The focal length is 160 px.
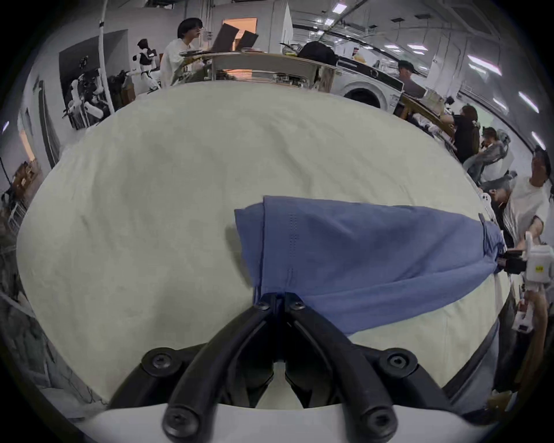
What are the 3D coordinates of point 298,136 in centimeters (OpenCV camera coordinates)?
(3.4, -13.7, 23.7)

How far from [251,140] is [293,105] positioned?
0.24 meters

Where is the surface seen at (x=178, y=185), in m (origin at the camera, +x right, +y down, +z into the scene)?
(-0.106, -0.039, 0.153)

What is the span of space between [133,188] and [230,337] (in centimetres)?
19.4

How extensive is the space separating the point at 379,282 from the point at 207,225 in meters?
0.16

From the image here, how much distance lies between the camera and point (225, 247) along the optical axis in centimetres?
12.5

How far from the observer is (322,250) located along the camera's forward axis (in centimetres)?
11.6

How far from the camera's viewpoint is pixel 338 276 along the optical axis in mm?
117

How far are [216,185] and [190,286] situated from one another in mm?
100

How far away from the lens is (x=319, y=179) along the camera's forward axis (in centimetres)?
18.1

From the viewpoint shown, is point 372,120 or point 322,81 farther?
point 322,81

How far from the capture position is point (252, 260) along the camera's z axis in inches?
4.35

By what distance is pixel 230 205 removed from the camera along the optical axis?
5.81 inches

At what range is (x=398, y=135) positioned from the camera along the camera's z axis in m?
0.39

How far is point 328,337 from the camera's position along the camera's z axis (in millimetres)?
60

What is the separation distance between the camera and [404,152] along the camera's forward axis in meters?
0.30

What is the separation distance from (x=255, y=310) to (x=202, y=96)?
1.780ft

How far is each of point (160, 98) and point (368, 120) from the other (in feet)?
2.38

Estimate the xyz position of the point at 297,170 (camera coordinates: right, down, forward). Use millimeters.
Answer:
(23, -60, 185)

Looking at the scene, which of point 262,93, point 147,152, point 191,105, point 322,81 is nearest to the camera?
point 147,152

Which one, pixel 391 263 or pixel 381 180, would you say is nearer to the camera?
pixel 391 263

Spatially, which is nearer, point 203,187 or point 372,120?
point 203,187

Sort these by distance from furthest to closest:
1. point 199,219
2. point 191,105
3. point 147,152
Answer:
point 191,105
point 147,152
point 199,219
